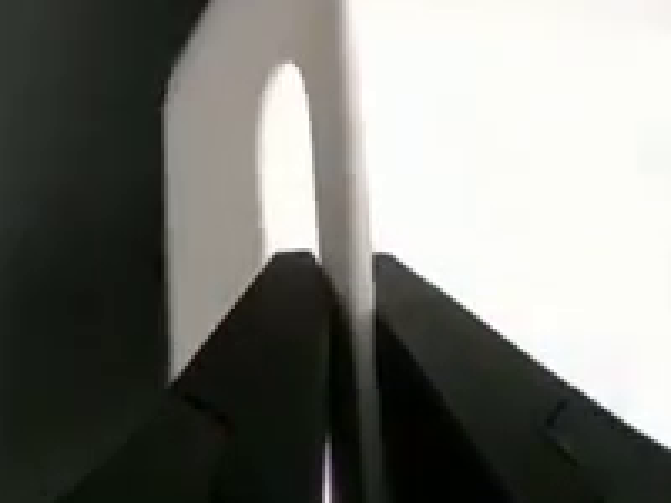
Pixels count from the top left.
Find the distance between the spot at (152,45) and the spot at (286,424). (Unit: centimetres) About 32.0 centimetres, straight-line.
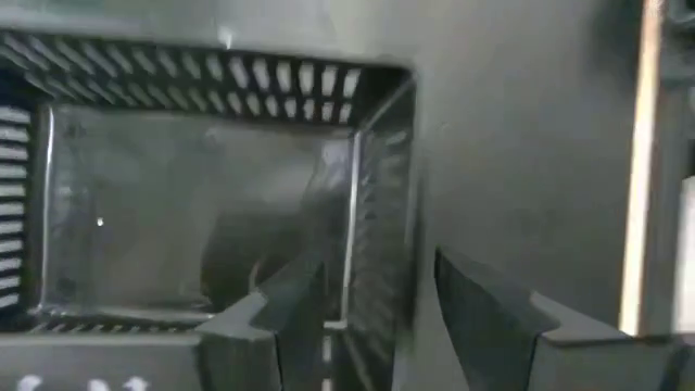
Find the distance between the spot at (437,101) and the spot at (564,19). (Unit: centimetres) About 7.1 centimetres, straight-line.
